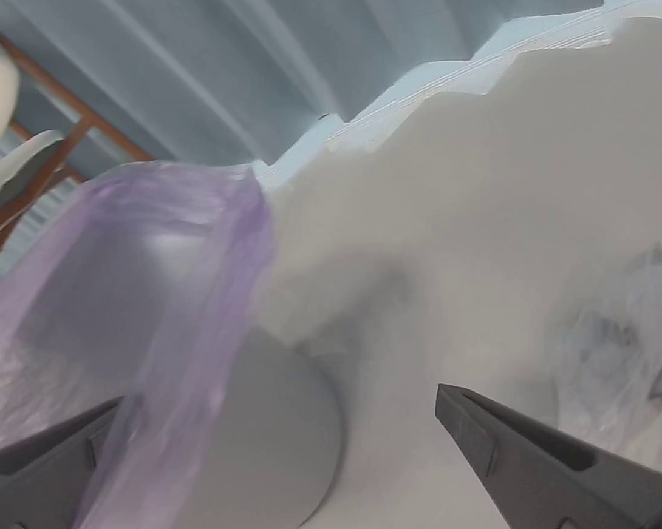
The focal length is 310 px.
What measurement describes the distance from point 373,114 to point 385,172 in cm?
17.5

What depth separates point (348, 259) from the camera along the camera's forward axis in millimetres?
377

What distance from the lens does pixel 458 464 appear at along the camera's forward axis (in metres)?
0.19

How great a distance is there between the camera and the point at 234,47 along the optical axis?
482 millimetres

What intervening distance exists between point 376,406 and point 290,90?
574 mm

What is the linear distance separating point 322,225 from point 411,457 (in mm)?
321

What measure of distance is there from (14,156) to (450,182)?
2.275 ft

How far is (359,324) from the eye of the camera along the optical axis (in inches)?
12.27

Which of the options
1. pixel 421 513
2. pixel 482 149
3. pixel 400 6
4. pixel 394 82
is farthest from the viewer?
pixel 394 82

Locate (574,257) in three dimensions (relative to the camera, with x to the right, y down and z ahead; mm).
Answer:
(193, -3, 216)

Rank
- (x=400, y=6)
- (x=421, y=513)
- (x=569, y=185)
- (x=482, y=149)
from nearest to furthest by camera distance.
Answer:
1. (x=421, y=513)
2. (x=569, y=185)
3. (x=482, y=149)
4. (x=400, y=6)

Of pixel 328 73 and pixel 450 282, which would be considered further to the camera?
pixel 328 73

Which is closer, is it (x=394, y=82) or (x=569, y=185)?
(x=569, y=185)

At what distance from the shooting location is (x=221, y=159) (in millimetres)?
678

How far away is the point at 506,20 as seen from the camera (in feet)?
1.33

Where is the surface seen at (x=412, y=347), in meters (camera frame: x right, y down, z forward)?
(0.070, 0.071, 0.263)

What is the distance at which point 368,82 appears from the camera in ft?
1.63

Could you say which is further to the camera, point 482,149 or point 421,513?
point 482,149

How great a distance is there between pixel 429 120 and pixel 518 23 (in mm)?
248

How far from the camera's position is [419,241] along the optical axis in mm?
327

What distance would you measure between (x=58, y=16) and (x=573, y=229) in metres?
0.89

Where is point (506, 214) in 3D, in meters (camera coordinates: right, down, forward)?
(0.168, -0.045, 0.279)

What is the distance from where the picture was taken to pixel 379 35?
0.46m
